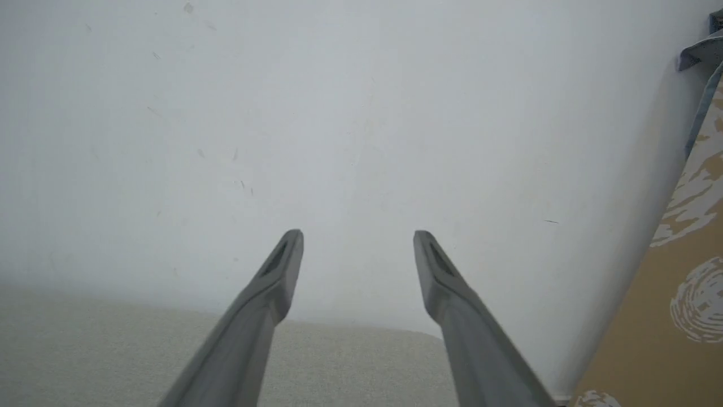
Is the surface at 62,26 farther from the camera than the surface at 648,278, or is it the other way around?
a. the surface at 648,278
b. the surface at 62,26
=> a
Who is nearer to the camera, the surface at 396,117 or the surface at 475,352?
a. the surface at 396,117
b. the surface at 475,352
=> b
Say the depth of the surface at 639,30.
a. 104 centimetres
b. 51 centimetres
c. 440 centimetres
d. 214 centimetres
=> b
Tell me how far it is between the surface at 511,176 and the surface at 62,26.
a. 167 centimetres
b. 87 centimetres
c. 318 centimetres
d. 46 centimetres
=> b
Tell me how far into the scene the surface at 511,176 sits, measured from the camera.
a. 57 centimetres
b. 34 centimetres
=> a
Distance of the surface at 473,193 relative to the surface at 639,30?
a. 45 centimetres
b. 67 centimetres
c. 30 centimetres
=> a
